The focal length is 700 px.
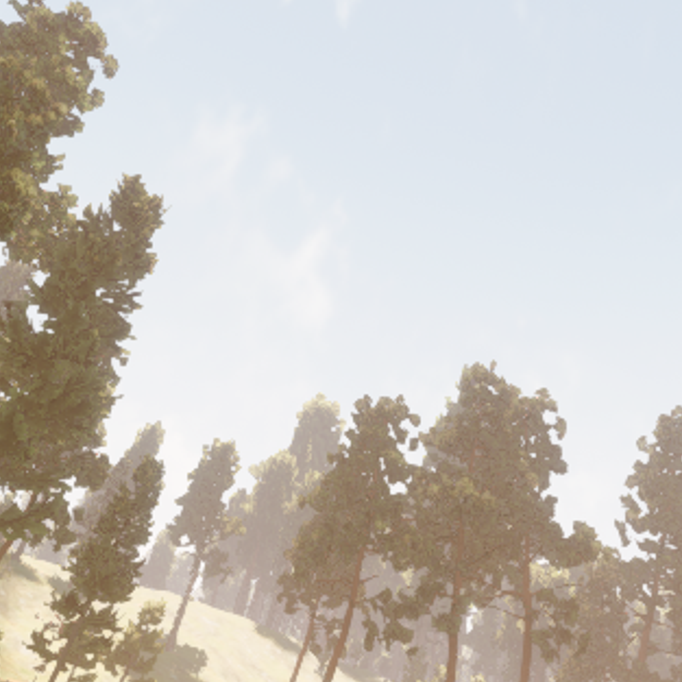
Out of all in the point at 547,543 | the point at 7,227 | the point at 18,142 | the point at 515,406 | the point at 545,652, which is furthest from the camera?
the point at 515,406

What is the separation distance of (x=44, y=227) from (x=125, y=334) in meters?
8.15

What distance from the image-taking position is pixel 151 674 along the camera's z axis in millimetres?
71415

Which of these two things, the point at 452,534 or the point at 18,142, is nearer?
the point at 18,142

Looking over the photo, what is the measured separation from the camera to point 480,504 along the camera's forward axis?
54392 mm

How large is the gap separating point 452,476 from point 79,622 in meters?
32.8

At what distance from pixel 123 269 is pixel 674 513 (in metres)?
60.5

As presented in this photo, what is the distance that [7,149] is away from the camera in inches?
1549

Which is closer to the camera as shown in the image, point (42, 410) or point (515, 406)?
point (42, 410)

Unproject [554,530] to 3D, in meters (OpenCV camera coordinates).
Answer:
(18.07, 15.83, 58.64)

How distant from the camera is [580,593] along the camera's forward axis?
74.3 metres

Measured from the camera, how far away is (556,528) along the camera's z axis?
191 feet

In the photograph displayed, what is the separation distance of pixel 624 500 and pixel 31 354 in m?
59.9

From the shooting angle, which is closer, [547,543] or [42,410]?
[42,410]

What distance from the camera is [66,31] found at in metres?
50.4

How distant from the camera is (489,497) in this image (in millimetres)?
53572

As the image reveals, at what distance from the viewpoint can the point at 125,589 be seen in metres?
46.6

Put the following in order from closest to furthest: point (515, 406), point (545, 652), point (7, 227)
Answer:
point (7, 227) < point (545, 652) < point (515, 406)

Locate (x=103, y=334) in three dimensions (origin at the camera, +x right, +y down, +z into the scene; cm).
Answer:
(-1512, -48, 4517)

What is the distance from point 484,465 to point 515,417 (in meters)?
5.24

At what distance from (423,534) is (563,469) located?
17.8 m

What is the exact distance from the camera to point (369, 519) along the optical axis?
176 feet

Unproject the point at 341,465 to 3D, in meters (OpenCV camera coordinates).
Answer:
(0.16, 10.29, 58.62)
